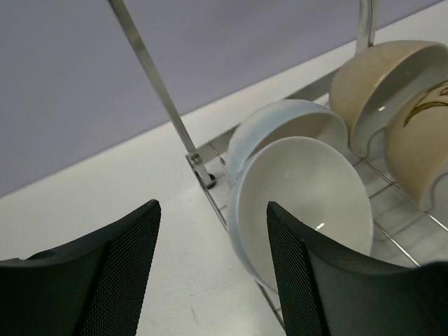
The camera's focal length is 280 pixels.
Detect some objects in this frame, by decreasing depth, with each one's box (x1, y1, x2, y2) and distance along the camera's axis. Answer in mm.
metal dish rack: [108, 0, 448, 328], 289 mm
beige bowl: [329, 41, 448, 158], 227 mm
white bowl: [227, 136, 373, 292], 226 mm
white bowl: [226, 99, 348, 186], 214 mm
beige bowl: [385, 80, 448, 211], 203 mm

